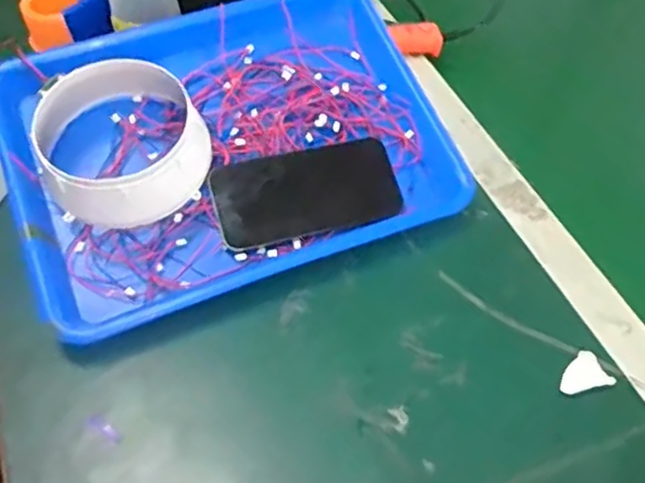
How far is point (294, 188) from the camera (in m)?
0.53
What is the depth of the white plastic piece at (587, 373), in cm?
45.7
